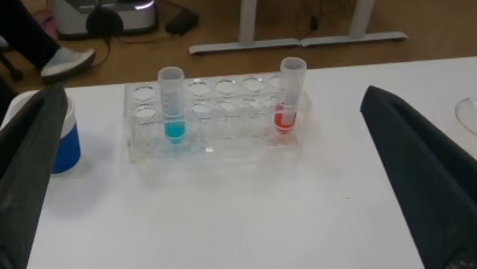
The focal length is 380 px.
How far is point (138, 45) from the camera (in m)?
2.057
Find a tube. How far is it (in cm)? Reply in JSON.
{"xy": [293, 67], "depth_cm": 45.4}
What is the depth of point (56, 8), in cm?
202.7
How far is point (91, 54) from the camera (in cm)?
183.5
